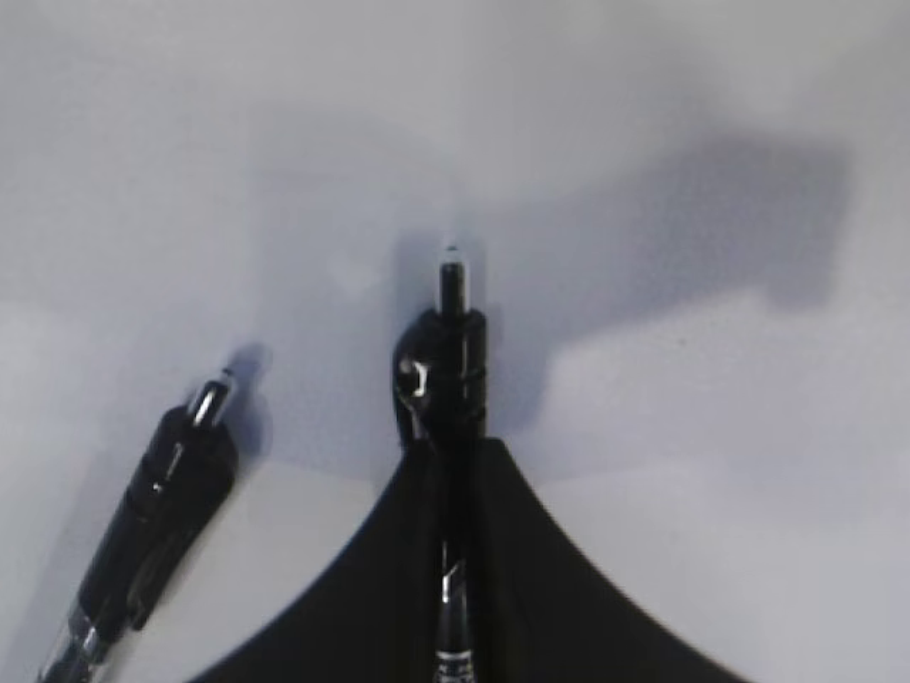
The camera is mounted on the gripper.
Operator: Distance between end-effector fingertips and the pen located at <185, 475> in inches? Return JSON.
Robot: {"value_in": 1.8}
